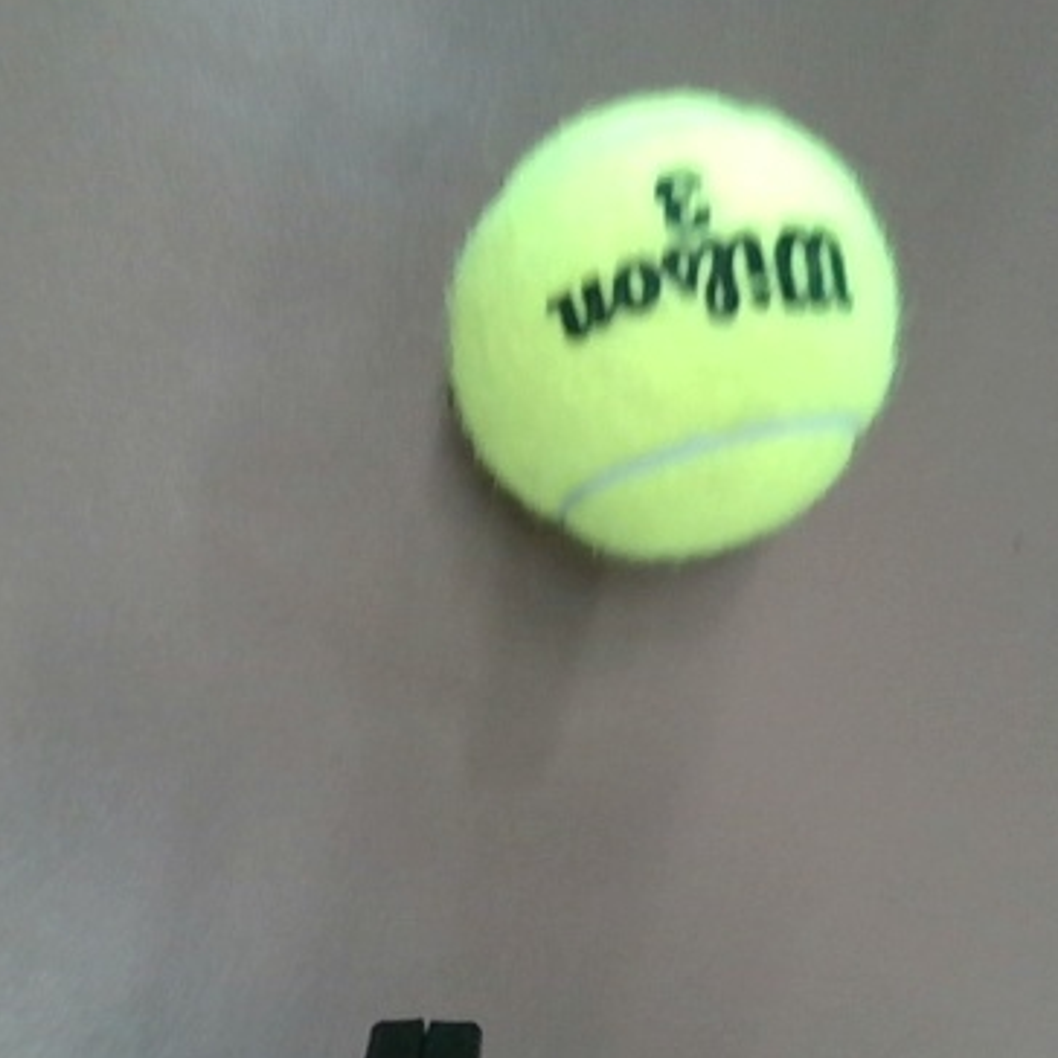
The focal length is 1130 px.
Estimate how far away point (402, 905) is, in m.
0.223
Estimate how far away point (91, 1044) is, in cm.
21.9
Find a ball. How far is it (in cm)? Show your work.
Pixel: (678, 300)
Edges: (555, 522), (792, 122)
Apparent size = sqrt((792 - 555)^2 + (522 - 122)^2) = 465 px
Actual size ≈ 6.5 cm
Depth = focal length * actual size / apparent size = 1130 * 6.5 / 465 = 15.8 cm
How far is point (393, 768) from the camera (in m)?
0.217
